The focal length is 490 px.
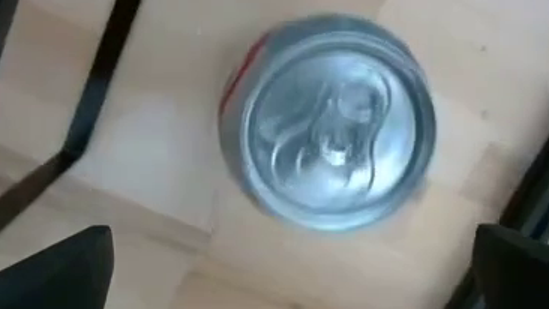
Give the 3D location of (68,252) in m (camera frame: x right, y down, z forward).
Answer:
(-0.038, 0.018, 0.087)

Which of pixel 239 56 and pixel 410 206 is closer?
pixel 239 56

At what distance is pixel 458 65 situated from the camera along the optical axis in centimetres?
25.8

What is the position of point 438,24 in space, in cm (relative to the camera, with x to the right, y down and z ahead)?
(8.3, -6.6, 25.2)

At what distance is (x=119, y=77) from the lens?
0.790ft

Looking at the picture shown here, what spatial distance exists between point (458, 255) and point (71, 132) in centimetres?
22.7

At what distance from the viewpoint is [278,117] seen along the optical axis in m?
0.130

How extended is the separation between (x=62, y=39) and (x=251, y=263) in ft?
0.503

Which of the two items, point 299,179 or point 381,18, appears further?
point 381,18

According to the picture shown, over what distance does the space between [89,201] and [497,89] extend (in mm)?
226

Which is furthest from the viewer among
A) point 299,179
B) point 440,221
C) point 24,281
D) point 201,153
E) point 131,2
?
point 440,221

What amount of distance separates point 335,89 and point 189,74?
131mm

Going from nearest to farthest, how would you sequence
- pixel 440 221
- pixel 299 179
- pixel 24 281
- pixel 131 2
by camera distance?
pixel 24 281 < pixel 299 179 < pixel 131 2 < pixel 440 221

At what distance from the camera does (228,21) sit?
0.240 metres

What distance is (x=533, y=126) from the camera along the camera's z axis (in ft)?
0.890

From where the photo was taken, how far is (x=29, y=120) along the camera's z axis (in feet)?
0.791

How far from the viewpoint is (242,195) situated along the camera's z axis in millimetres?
263

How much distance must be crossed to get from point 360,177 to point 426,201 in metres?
0.155

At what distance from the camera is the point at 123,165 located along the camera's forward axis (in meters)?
0.252

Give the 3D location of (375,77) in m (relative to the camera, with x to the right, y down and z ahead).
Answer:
(0.026, -0.020, 0.129)

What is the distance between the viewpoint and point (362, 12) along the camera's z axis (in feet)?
0.808

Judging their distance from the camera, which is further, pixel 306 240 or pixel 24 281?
pixel 306 240

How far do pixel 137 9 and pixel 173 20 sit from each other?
18 mm
